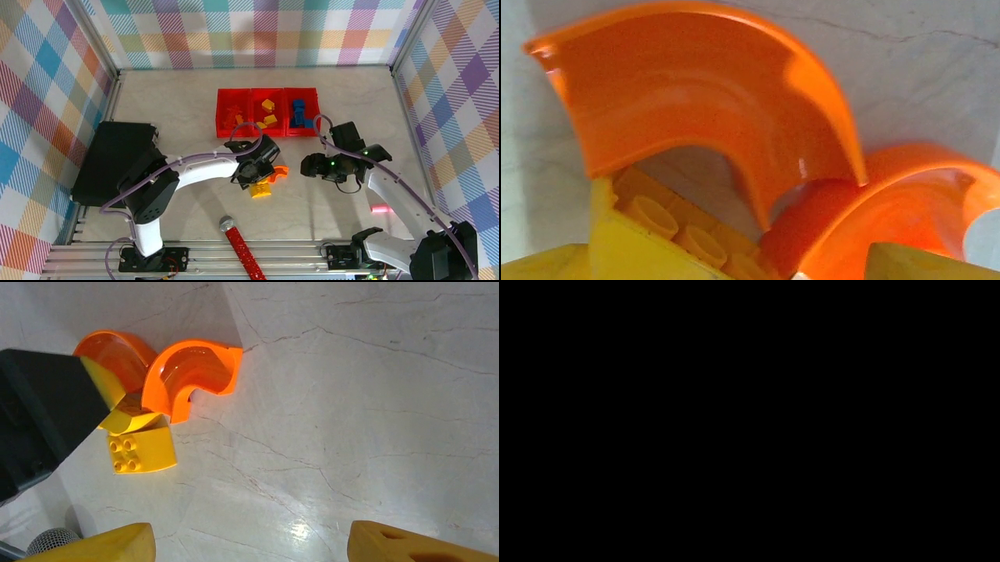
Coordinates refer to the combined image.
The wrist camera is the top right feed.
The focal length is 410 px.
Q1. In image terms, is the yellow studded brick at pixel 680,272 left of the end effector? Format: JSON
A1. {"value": true}

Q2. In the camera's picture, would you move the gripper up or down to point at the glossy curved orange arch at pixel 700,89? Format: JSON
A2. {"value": "up"}

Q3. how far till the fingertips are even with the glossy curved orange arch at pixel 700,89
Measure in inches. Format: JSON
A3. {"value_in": 0.7}

